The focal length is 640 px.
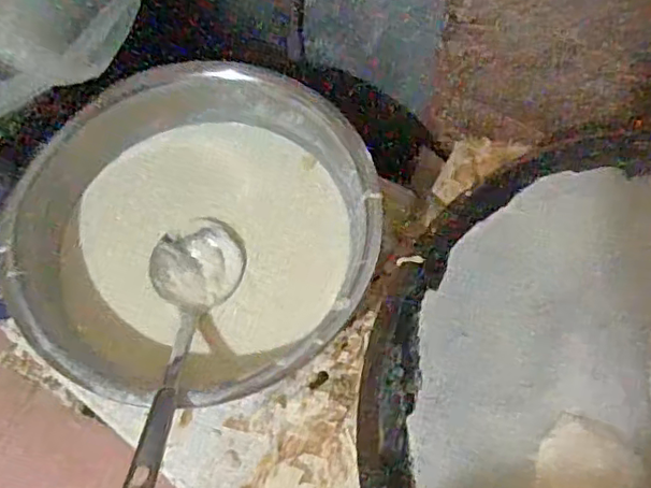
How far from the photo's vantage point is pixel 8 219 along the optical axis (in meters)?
0.686

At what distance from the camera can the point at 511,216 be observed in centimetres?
52.5

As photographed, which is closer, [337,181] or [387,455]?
[387,455]

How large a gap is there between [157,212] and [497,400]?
49.1 cm

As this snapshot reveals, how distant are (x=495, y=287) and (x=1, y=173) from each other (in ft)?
1.698

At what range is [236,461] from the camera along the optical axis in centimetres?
70.4

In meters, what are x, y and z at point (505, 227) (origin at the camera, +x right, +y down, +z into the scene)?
(0.149, -0.014, 0.522)

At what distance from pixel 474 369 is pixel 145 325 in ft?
1.535

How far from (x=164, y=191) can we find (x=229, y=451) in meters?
0.316

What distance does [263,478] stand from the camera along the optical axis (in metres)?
0.699

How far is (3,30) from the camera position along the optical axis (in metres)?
0.639

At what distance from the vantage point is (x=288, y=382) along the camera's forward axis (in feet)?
2.414

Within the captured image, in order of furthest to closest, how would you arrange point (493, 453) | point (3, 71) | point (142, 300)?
point (142, 300) > point (3, 71) > point (493, 453)

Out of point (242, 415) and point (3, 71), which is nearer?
point (3, 71)

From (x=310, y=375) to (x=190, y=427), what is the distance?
0.472ft

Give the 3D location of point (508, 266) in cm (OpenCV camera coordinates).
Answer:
(14.9, 1.8, 51.1)

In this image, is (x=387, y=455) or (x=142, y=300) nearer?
(x=387, y=455)

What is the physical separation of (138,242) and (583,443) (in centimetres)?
55.8

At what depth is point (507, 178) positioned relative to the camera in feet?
1.762

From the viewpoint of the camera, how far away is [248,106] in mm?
789

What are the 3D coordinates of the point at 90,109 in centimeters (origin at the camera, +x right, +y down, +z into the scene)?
(-25.7, -14.8, 72.1)

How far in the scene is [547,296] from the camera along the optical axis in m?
0.499

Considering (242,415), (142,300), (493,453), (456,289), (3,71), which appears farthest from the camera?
(142,300)
